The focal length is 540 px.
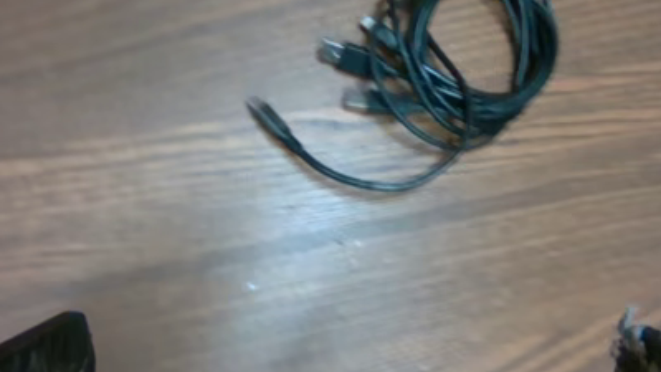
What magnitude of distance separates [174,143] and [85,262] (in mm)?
78

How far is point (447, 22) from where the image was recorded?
1.166 ft

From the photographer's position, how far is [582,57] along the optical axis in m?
0.373

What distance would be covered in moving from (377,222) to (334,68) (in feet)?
0.326

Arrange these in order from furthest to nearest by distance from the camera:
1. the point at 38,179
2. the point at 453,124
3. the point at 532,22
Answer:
the point at 532,22
the point at 453,124
the point at 38,179

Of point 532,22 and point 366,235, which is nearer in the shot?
point 366,235

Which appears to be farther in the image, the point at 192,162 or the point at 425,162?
the point at 425,162

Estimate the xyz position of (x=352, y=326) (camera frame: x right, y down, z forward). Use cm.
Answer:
(1.3, 8.0, 31.3)

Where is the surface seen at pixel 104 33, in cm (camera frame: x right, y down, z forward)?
(-12.9, -8.8, 31.1)

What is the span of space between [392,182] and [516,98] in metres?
0.098

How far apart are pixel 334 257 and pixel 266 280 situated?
41mm

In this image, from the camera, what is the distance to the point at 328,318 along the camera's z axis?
1.020ft

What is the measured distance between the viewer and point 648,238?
360 mm

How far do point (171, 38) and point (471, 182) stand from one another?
204 millimetres

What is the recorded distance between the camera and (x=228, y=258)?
30.6 cm

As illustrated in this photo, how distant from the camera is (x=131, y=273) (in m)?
0.295

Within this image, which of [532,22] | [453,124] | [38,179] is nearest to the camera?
[38,179]

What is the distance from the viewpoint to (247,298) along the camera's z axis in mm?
305

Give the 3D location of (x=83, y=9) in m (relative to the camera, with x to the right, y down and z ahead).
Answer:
(-0.142, -0.102, 0.311)

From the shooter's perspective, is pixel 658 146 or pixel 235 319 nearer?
pixel 235 319

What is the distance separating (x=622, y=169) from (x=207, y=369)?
299 mm

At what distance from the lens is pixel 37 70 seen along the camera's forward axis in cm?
30.1

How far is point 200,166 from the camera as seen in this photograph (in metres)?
0.310
